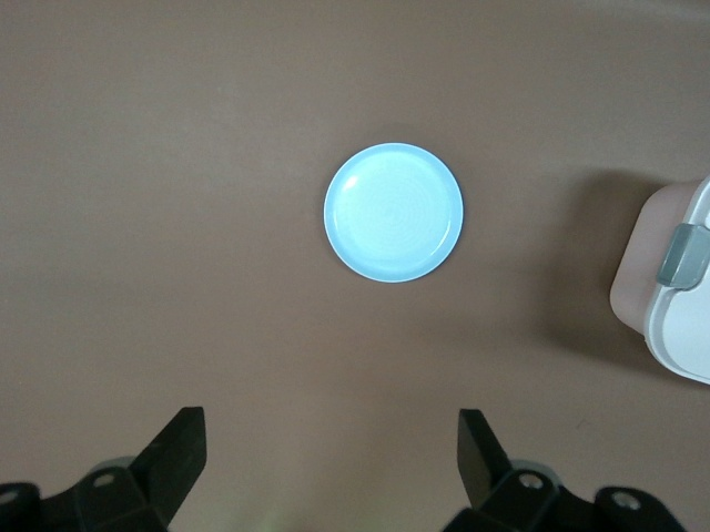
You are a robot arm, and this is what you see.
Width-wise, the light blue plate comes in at 186 millimeters.
